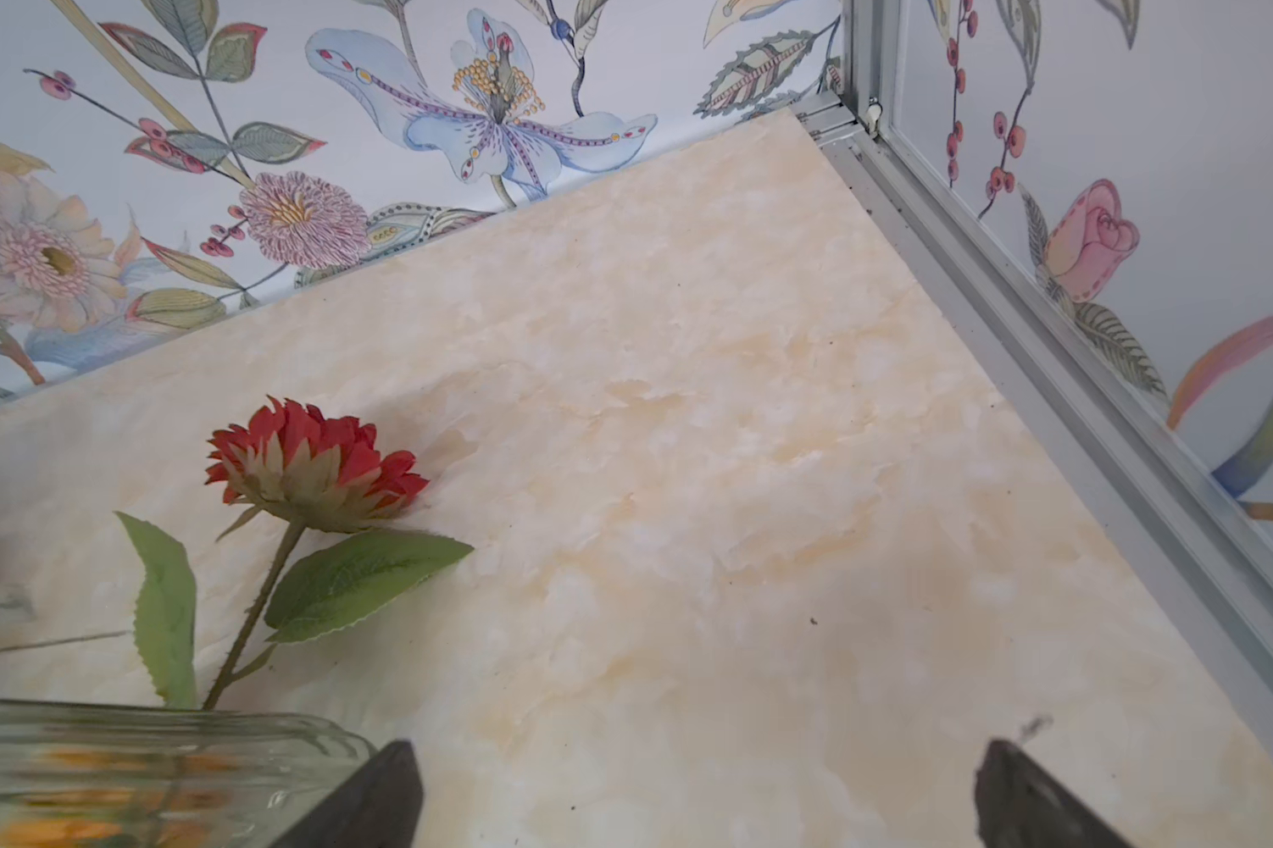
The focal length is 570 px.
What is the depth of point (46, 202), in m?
0.41
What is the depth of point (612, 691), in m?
0.24
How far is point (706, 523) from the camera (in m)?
0.27
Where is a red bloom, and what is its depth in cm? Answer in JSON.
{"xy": [300, 464], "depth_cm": 26.3}
